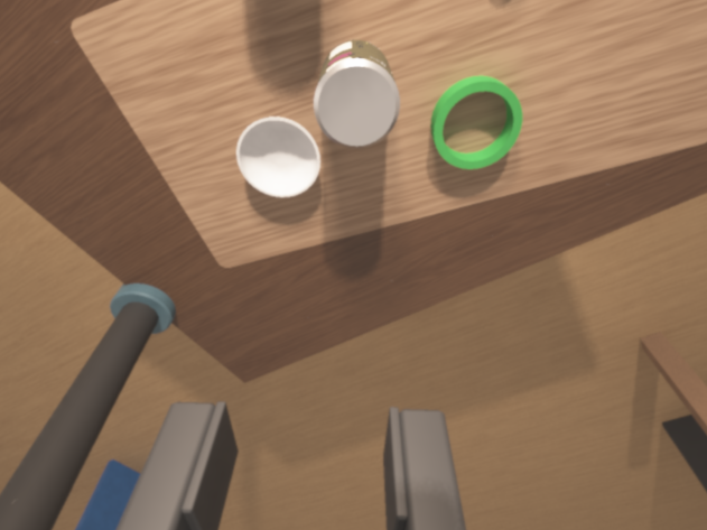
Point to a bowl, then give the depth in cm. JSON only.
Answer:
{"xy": [278, 157], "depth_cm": 47.9}

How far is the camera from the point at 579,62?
16.61 inches

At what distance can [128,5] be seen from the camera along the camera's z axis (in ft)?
1.28

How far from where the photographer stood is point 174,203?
52.0cm

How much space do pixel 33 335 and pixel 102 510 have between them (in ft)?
3.64

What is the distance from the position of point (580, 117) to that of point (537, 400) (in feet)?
6.10

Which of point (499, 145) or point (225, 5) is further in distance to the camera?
point (499, 145)

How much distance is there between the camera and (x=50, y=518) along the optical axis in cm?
36.4

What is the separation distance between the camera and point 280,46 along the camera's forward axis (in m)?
0.41

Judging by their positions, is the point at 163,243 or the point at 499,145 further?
the point at 163,243

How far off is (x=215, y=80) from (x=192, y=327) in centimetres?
39.3

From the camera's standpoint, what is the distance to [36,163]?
0.49m

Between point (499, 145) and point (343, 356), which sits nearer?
point (499, 145)

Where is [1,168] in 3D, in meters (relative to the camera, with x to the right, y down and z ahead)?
(-0.429, -0.117, 0.491)

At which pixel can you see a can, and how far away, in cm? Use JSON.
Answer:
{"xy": [356, 95], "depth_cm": 33.6}

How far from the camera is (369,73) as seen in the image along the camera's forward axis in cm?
32.6

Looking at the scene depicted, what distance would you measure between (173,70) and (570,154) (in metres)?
0.46

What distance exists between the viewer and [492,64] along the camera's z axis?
1.387ft

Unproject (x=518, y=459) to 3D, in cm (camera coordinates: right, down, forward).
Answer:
(95.3, 113.1, 233.0)
